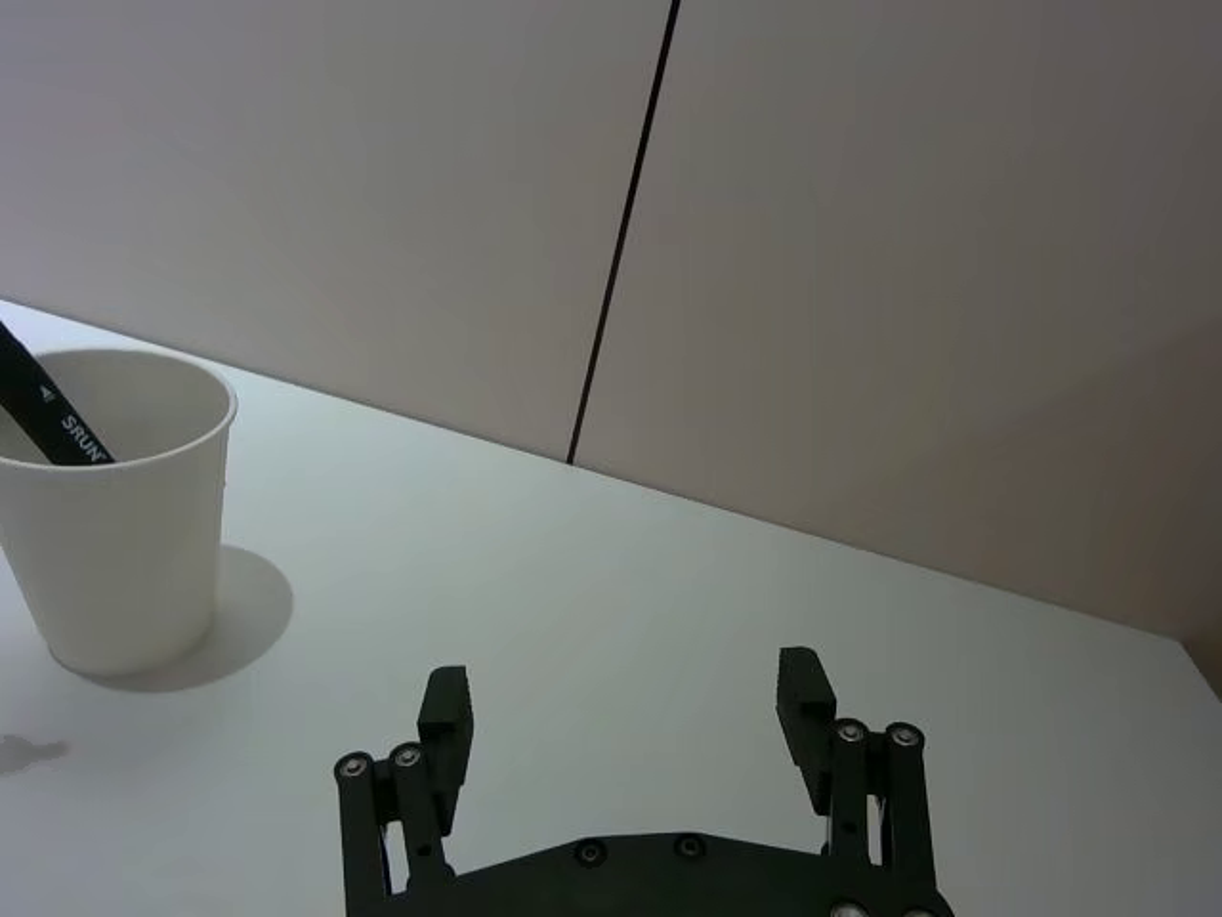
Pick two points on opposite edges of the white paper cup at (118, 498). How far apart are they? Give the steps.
Actual size ≈ 13.0 cm
Edge pixels: (118, 350), (118, 673)
Apparent size = 673 - 350 = 323 px
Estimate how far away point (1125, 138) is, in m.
0.35
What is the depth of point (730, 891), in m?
0.11
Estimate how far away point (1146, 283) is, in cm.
38.0
